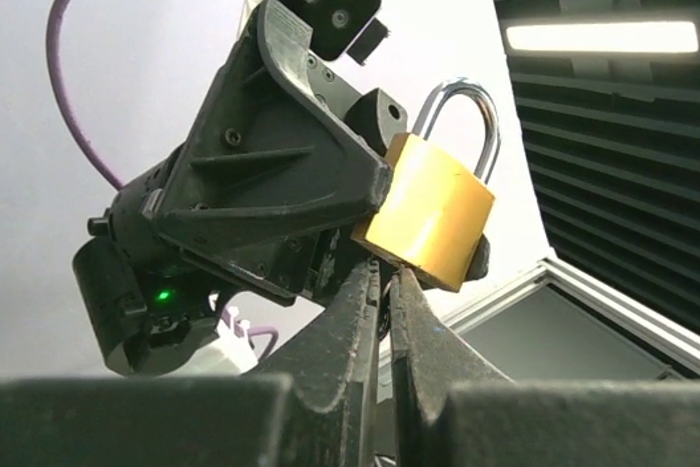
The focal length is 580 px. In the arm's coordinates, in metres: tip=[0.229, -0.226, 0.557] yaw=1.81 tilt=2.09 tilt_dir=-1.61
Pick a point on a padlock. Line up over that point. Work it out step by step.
Padlock: at (423, 232)
Going straight down, the gripper lands at: (382, 274)
Error right in the picture ≈ -0.002 m
Error up in the picture ≈ -0.006 m (measured parallel to the ground, though from here the point appears above the landing spot)
Picture right, in the arm's axes = (cos(yaw), sin(yaw)) = (cos(1.81), sin(1.81)) = (-0.237, 0.972)
Picture up, in the arm's axes = (-sin(yaw), cos(yaw)) = (-0.972, -0.237)
Move = error right · picture right + error up · picture up = -0.002 · (-0.237, 0.972) + (-0.006) · (-0.972, -0.237) = (0.006, -0.001) m
New position = tip + move = (0.229, -0.226) + (0.006, -0.001) = (0.235, -0.227) m
Distance to move = √(0.006² + (-0.001)²) = 0.006 m
Lined up to begin with (within 0.02 m)? 0.006 < 0.02, so yes
